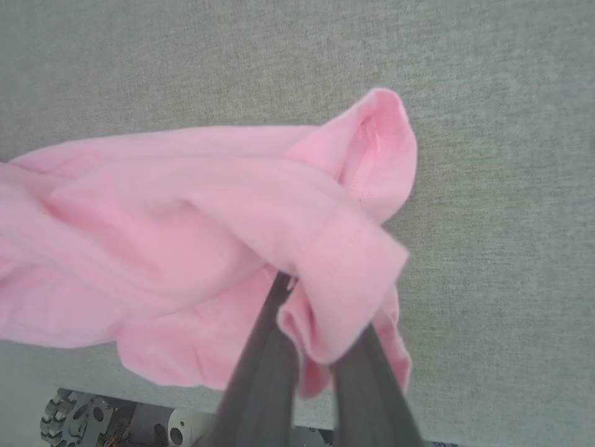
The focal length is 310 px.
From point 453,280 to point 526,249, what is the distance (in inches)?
1.14

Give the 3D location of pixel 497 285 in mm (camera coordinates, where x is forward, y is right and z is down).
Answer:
(120, 80, 25)

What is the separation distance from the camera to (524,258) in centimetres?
11.6

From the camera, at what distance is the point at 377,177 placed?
0.12 meters

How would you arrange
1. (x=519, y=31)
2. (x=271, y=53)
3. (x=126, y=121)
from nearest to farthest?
(x=519, y=31), (x=271, y=53), (x=126, y=121)

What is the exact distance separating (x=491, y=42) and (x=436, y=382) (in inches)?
5.59

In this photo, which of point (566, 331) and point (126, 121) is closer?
point (566, 331)

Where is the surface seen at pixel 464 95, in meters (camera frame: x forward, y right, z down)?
(0.116, 0.065, -0.050)

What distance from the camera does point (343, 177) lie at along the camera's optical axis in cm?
12.2

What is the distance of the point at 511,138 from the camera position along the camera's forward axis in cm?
11.3

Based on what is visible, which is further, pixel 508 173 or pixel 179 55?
pixel 179 55

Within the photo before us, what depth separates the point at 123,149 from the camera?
160 millimetres

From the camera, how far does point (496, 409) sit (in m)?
0.13

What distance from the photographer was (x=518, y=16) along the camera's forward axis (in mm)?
109

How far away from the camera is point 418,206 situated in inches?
4.92

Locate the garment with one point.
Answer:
[185, 236]

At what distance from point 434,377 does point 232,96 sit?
0.16 m

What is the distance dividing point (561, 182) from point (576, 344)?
0.212 feet
